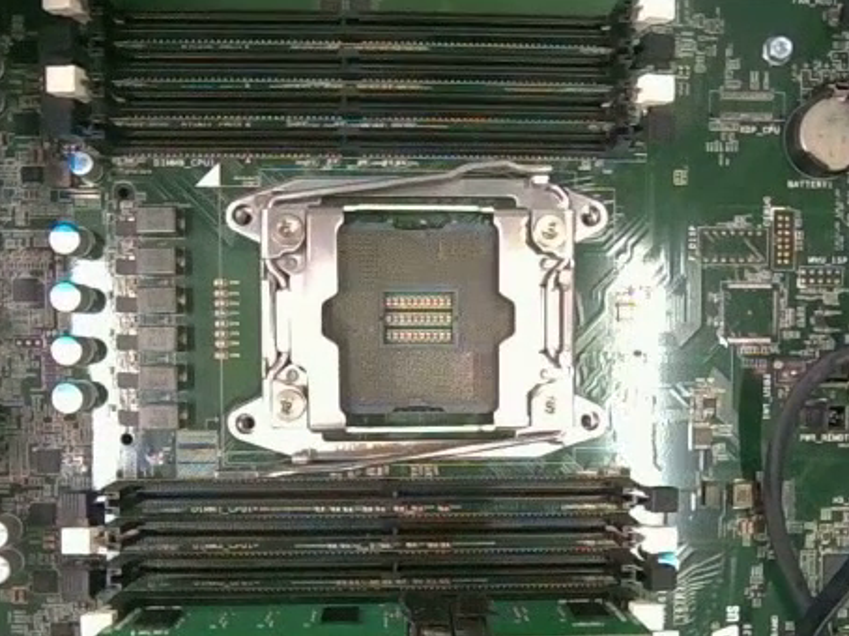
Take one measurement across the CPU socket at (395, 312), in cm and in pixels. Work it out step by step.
Actual size: about 8.4 cm
Opposite edges: (263, 313), (574, 311)
Apparent size = sqrt((574 - 263)^2 + (313 - 311)^2) = 311 px
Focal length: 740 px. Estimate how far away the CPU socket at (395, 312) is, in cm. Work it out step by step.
Depth = focal length * actual size / apparent size = 740 * 8.4 / 311 = 20.0 cm
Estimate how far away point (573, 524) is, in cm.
20.3
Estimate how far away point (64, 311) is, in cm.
19.2
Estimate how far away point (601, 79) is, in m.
0.20
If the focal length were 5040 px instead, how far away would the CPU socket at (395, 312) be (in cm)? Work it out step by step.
Depth = focal length * actual size / apparent size = 5040 * 8.4 / 311 = 136.1 cm
